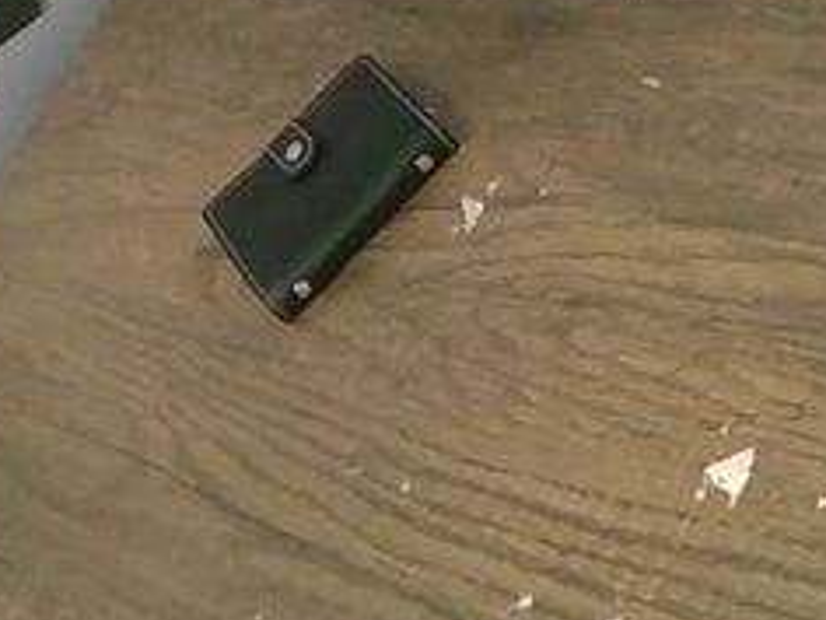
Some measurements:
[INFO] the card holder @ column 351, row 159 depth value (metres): 0.586
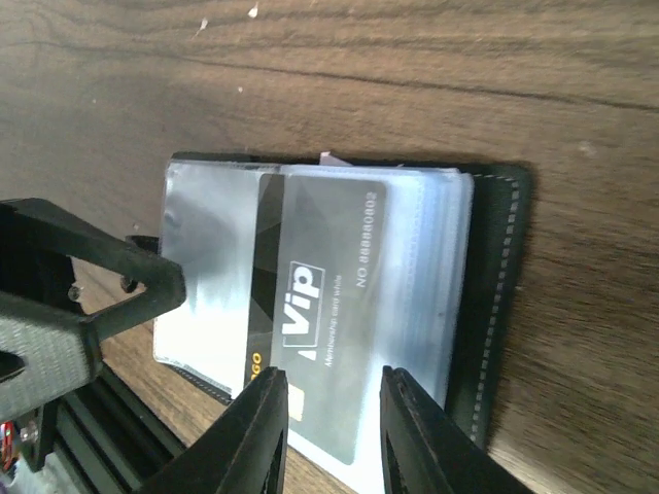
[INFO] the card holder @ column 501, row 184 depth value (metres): 0.102
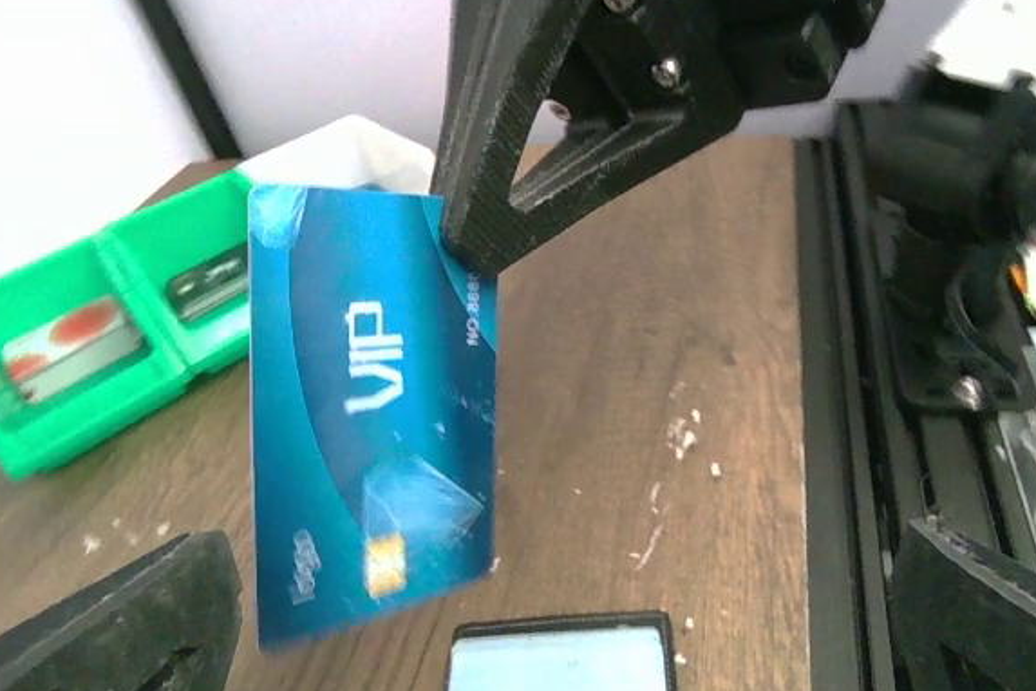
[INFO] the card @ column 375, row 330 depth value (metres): 0.135
